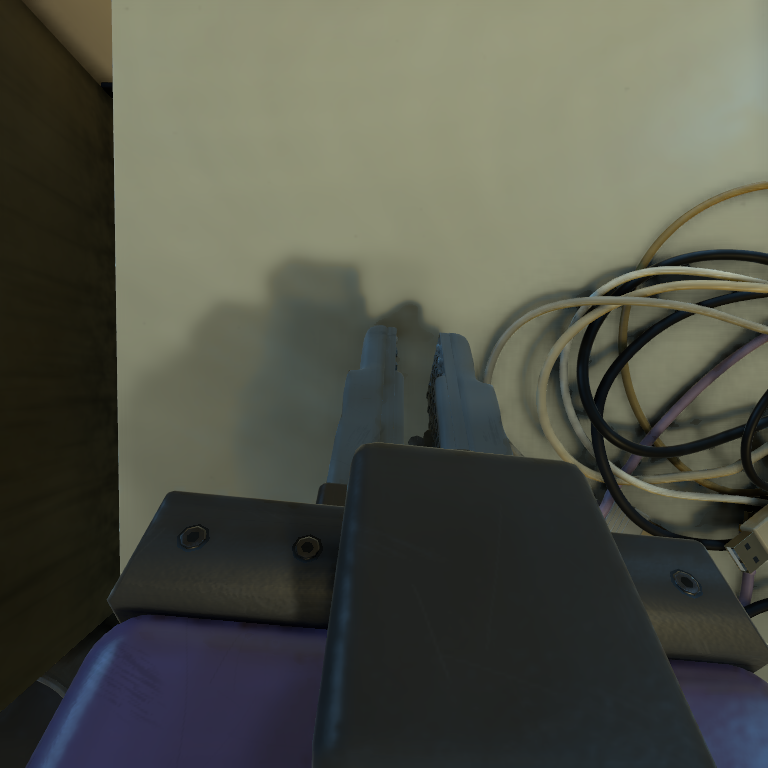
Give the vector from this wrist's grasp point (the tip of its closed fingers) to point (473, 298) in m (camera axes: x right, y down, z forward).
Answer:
(0.030, -0.031, 0.037)

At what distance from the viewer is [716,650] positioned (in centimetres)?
6.0

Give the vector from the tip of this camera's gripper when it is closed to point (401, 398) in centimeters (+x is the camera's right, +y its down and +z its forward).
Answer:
(-0.6, 1.2, -4.0)

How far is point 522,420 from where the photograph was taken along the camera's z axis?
0.196 metres

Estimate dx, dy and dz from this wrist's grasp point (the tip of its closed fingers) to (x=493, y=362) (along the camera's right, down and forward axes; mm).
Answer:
(38, -1, 29)

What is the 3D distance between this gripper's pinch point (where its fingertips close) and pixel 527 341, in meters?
0.068

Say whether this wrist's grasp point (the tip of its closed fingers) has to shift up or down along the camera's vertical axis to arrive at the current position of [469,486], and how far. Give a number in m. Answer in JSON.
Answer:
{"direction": "down", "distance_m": 0.021}

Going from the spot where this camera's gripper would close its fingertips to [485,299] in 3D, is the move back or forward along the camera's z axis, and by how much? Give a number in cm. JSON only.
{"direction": "forward", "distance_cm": 3.7}

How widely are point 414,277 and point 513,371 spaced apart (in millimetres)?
63

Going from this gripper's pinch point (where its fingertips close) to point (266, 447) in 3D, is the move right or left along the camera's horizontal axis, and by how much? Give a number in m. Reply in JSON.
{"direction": "left", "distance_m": 0.064}

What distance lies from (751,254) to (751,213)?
2.5cm

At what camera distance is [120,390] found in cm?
19.1

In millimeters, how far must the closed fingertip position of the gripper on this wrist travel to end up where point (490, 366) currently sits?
47

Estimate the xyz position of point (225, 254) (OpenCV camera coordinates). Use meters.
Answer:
(-0.072, -0.059, 0.192)

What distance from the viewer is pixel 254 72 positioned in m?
0.192

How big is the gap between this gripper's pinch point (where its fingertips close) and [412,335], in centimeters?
3.9

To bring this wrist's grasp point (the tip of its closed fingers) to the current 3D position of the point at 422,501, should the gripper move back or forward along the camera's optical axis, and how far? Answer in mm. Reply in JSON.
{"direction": "back", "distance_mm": 109}

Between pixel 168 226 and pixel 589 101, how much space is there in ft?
0.659

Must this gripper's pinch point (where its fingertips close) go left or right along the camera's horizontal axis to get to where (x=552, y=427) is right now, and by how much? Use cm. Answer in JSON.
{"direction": "right", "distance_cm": 6.7}

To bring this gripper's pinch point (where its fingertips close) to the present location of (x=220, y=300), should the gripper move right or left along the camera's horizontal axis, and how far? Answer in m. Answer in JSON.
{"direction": "left", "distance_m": 0.085}
